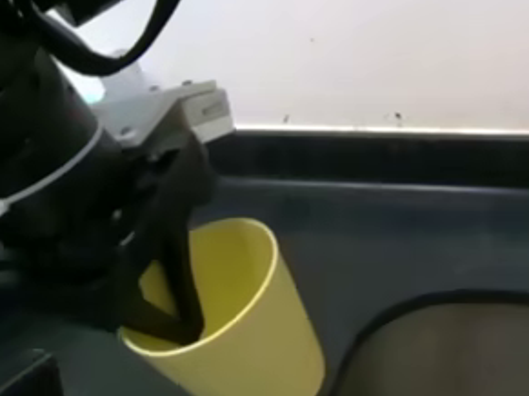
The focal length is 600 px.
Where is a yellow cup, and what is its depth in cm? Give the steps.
Pixel: (249, 369)
Edge pixels: (192, 395), (287, 269)
Span in pixels = sqrt((287 - 192)**2 + (395 - 269)**2) = 158 px
Actual span ~ 6.6 cm
Depth = focal length * actual span / span in pixels = 600 * 6.6 / 158 = 25.1 cm
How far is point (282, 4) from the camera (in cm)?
47.8
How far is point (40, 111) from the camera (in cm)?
19.9
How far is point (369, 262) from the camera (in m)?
0.414
